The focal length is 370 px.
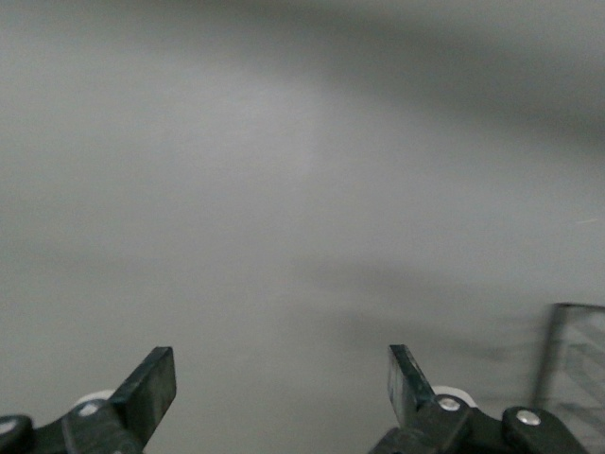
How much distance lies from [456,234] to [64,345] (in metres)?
0.584

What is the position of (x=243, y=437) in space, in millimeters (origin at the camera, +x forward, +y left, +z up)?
(542, 92, -307)

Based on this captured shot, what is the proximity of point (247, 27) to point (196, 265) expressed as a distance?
0.318 m

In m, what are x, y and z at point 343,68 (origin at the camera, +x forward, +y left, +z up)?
(0.458, -0.048, 0.204)

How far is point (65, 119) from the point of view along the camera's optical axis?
19.34 inches

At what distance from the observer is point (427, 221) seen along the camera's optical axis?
479 millimetres

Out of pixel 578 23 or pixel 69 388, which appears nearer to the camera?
pixel 578 23

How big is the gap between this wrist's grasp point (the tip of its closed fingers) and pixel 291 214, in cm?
33.6

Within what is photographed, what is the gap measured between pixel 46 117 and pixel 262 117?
29.6 centimetres

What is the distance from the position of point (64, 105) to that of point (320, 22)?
14.04 inches

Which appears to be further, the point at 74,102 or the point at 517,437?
the point at 74,102

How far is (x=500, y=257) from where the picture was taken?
0.479m

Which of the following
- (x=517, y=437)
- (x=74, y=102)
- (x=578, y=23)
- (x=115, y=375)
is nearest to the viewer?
(x=517, y=437)

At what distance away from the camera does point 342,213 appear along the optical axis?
485mm

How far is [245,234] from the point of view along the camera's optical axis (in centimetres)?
49.7

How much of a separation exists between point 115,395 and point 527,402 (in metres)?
0.567

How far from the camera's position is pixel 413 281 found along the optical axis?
0.491 m

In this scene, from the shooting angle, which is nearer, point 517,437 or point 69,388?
point 517,437

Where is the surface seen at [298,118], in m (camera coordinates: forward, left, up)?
(0.471, 0.009, 0.144)

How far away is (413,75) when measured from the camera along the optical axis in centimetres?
45.4

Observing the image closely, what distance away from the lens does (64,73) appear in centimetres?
48.2

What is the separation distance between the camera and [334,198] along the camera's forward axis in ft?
1.583

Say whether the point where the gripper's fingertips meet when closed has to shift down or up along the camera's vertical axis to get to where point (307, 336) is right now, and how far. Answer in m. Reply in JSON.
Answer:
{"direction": "down", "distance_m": 0.085}

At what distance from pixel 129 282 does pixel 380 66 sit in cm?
44.8

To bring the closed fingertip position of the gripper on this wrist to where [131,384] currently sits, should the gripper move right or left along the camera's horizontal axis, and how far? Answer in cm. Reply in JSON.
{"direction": "left", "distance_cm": 4.7}

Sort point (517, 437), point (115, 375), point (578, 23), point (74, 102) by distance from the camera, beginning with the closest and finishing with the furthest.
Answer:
point (517, 437)
point (578, 23)
point (74, 102)
point (115, 375)

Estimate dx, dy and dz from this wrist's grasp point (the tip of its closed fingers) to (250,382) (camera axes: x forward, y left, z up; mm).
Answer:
(364, 70, -157)
